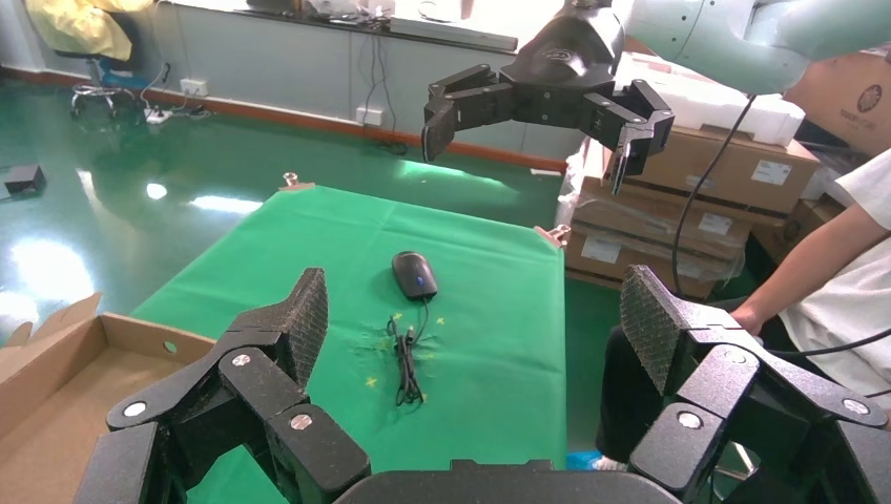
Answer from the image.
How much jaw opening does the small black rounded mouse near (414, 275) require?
My estimate is 5.8 centimeters.
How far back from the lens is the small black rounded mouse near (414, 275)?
About 71.6 centimeters.
